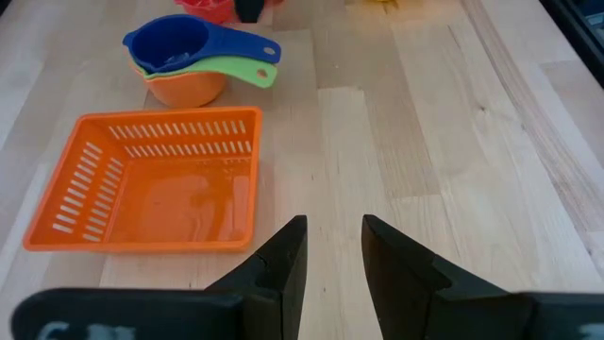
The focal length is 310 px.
- farther from camera: the point at (44, 208) or the point at (243, 163)?
= point at (243, 163)
- farther from camera: the point at (51, 161) or the point at (114, 128)?
= point at (51, 161)
- Would the point at (28, 203) be more than 60 centimeters from the camera in this shot?
= nope
- Compute the depth of the point at (109, 198) in camera coordinates. (in cm) Number only.
= 26.3
- What is the distance between the camera and the point at (553, 94)? (in cm) Number only.
= 30.2
- Distance, the point at (109, 198) to the point at (44, 208)? (in cm) Number only.
= 5.4
- Any idea how far the point at (114, 128) is from the point at (28, 203)? (in cm) Number only.
= 11.6
